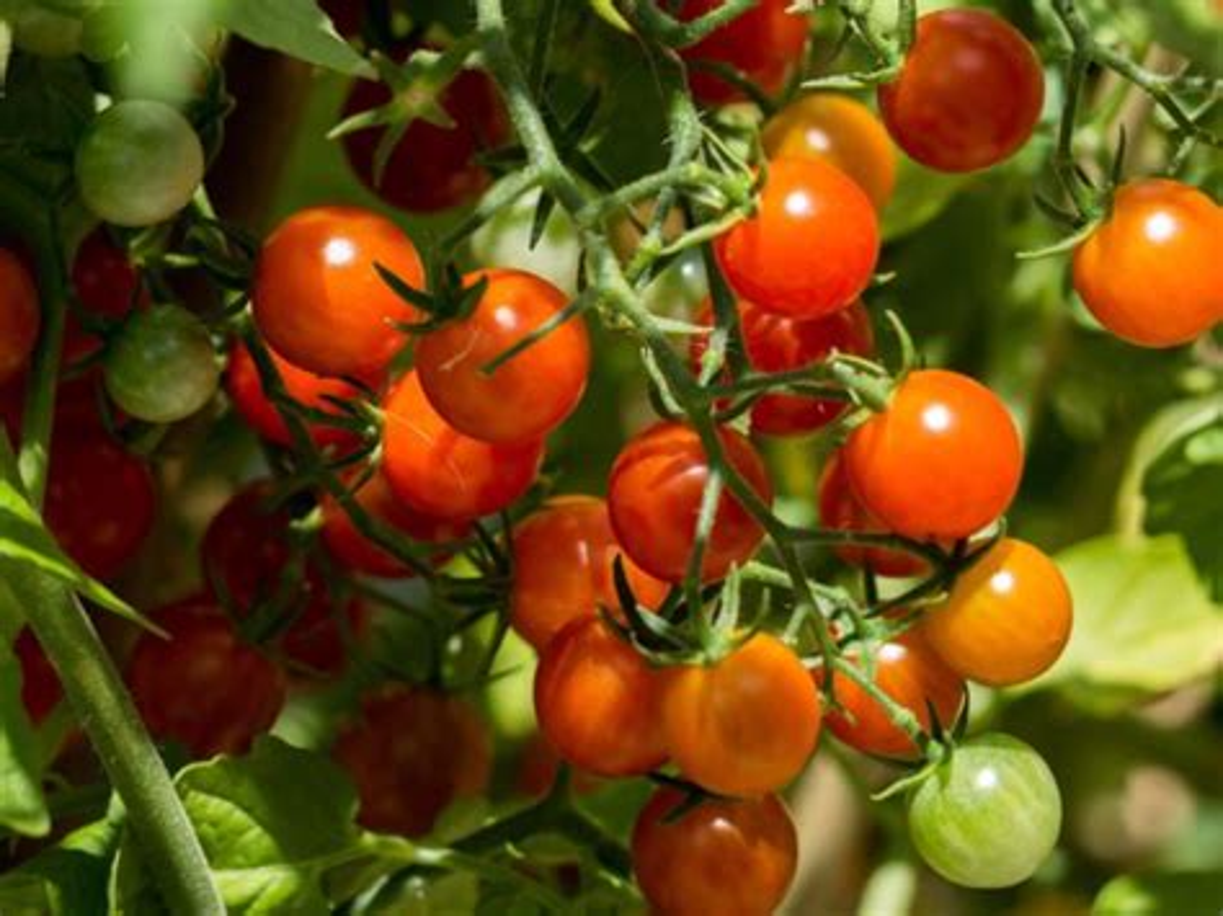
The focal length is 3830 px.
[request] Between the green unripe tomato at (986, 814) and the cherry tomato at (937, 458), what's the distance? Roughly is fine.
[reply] 0.06 m
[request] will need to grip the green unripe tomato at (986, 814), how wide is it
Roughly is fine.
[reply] 0.02 m
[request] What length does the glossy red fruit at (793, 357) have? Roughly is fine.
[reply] 0.03 m
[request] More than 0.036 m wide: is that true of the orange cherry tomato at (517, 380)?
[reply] No
